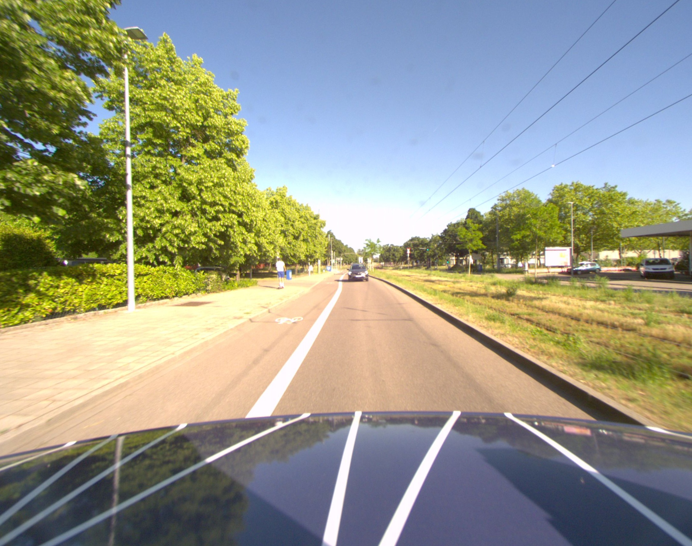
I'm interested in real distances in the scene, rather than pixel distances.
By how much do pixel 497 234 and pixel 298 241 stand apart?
1717 inches

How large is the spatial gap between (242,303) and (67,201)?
6936 millimetres

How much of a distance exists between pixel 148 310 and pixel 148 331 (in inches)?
150

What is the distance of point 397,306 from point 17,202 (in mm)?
9447

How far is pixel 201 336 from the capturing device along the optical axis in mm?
6897

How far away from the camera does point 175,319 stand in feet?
28.8

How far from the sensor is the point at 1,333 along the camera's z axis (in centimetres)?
641

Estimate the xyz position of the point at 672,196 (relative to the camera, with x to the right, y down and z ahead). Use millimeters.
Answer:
(74034, -17294, 62138)

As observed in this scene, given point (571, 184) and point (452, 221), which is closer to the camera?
point (571, 184)

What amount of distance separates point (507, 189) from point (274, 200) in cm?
4373

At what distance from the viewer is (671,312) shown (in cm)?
836

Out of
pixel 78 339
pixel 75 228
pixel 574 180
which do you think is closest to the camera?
pixel 78 339

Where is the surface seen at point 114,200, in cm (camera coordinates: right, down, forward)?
(-889, -281, 1160)

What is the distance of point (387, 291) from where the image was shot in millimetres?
15364

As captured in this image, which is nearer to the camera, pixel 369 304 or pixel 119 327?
pixel 119 327

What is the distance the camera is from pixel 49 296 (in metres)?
7.34

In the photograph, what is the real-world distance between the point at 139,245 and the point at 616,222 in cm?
5265

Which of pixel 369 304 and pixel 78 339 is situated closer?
pixel 78 339

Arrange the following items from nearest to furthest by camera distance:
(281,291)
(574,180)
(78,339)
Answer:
(78,339) < (281,291) < (574,180)

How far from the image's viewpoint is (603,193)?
38749mm

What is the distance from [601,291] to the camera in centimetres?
1294

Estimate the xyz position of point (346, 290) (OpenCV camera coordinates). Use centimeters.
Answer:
(12, 107, 1789)

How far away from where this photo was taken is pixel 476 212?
6174 centimetres
